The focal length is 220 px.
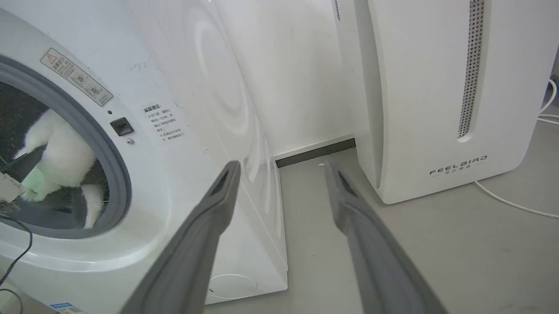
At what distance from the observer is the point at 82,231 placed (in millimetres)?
389

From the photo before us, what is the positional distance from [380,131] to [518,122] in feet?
0.979

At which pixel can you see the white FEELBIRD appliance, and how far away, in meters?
[419,108], 0.425 meters

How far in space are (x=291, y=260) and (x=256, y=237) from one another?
247 millimetres

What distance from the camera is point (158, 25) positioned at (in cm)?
24.3

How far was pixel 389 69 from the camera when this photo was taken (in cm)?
38.2

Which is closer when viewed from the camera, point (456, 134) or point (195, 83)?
point (195, 83)

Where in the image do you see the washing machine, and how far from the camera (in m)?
(183, 131), 0.267 m

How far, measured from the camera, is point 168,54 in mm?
249

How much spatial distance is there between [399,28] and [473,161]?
39.6 centimetres

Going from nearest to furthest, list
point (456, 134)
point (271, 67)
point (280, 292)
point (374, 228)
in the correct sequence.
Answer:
1. point (374, 228)
2. point (456, 134)
3. point (280, 292)
4. point (271, 67)

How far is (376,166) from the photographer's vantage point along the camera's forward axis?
0.562 metres

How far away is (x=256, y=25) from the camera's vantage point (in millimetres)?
658

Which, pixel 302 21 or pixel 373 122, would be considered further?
pixel 302 21

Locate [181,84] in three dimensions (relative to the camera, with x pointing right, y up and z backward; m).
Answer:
(-0.120, 0.088, -0.264)

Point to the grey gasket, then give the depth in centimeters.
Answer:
(122, 179), 32.5 centimeters

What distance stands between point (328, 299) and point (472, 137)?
1.596 feet

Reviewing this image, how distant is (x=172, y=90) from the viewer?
242mm

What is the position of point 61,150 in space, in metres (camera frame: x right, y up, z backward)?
(-0.327, 0.008, -0.312)

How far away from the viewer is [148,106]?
9.80 inches
